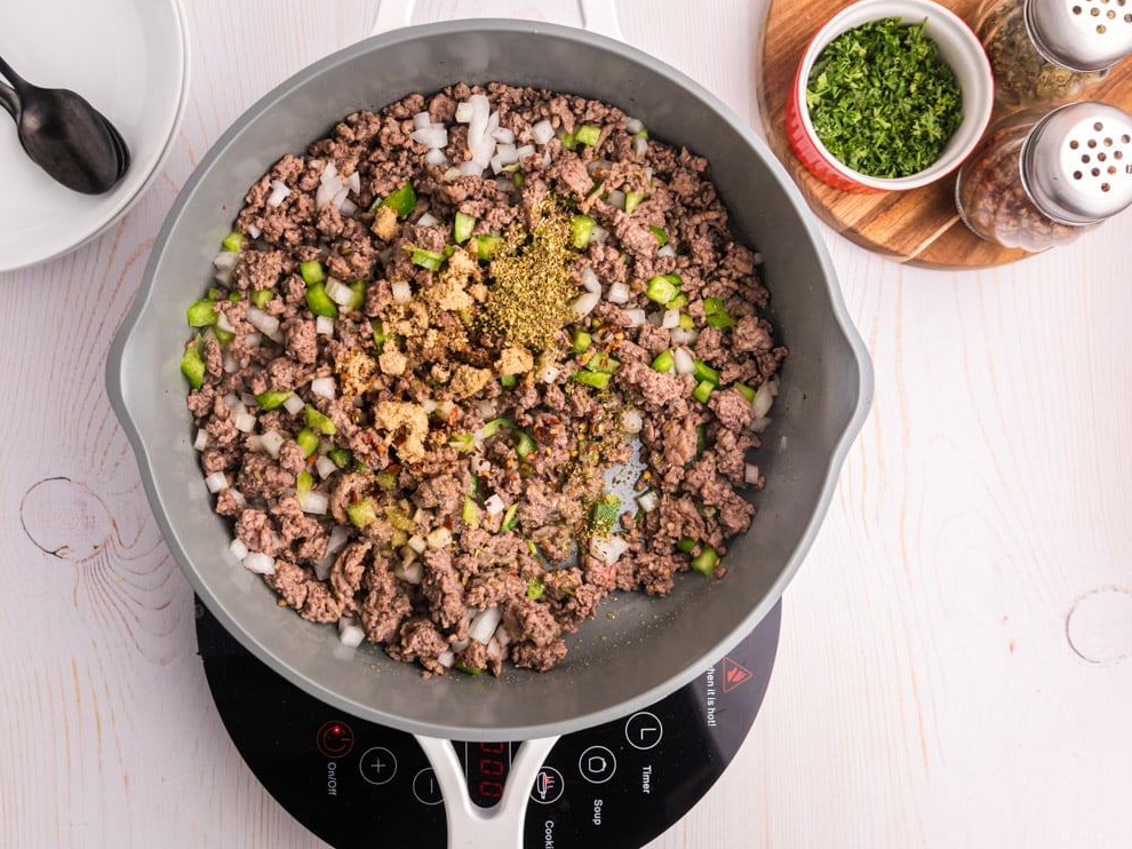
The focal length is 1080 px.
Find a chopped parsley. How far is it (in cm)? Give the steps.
Location: (884, 98)
Edges: (847, 31), (922, 169)
Size in the image = √((922 - 847)² + (169 - 31)²) = 157 px
True size ≈ 6.6 cm
Distance from the camera = focal length · true size / size in the image = 1080 · 6.6 / 157 = 45.4 cm
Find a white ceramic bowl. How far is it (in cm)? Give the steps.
Location: (951, 55)
Edges: (800, 159), (973, 36)
Size in the image = √((973 - 800)² + (159 - 36)²) = 212 px
True size ≈ 8.8 cm
Distance from the camera = focal length · true size / size in the image = 1080 · 8.8 / 212 = 44.8 cm
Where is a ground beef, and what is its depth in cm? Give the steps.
Location: (469, 393)
Edges: (233, 532), (727, 220)
Size in the image = √((727 - 233)² + (532 - 220)²) = 584 px
True size ≈ 24.0 cm
Distance from the camera = focal length · true size / size in the image = 1080 · 24.0 / 584 = 44.4 cm
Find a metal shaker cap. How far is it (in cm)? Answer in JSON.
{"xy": [1084, 163], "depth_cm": 42.6}
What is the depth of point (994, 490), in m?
0.491
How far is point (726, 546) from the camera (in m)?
0.451
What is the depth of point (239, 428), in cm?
44.4
